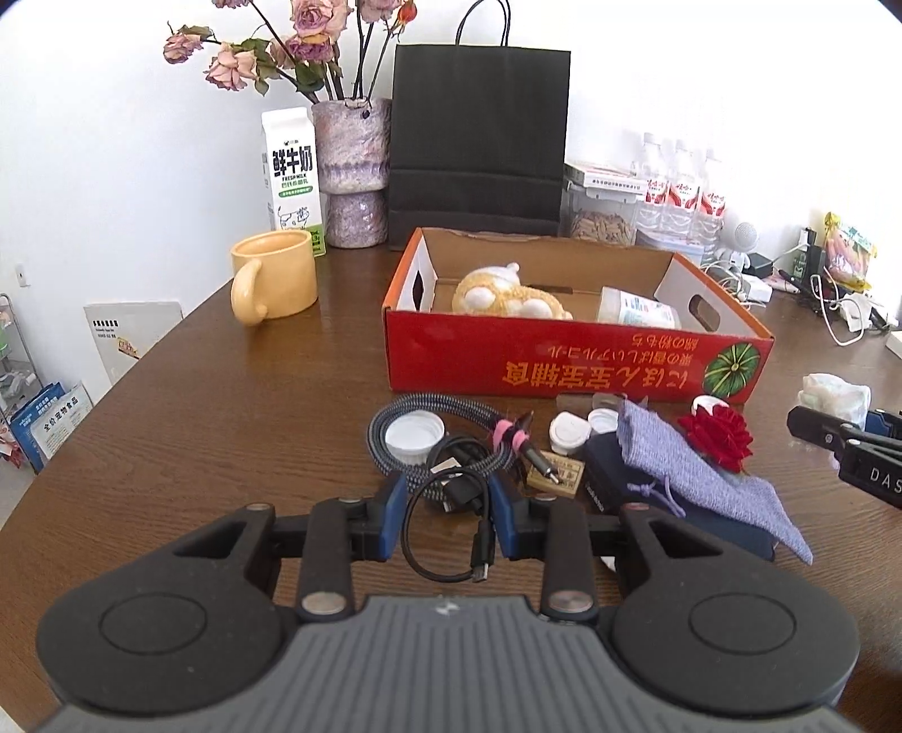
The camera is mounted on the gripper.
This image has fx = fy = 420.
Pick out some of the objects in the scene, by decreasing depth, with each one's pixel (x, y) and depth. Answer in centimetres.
- white plastic bottle: [677, 217]; 60.0 cm
- white plastic bottle: [707, 223]; 59.7 cm
- white plastic bottle: [652, 167]; 57.7 cm
- marbled flower vase: [352, 137]; 52.4 cm
- black paper bag: [478, 133]; 52.2 cm
- milk carton: [289, 155]; 50.2 cm
- yellow mug: [275, 272]; 40.2 cm
- white plastic bottle: [617, 306]; 36.8 cm
- plush toy: [494, 290]; 36.1 cm
- red cardboard box: [721, 350]; 28.7 cm
- gray braided hose: [481, 415]; 26.4 cm
- red rose: [721, 435]; 23.2 cm
- purple cloth: [649, 444]; 19.3 cm

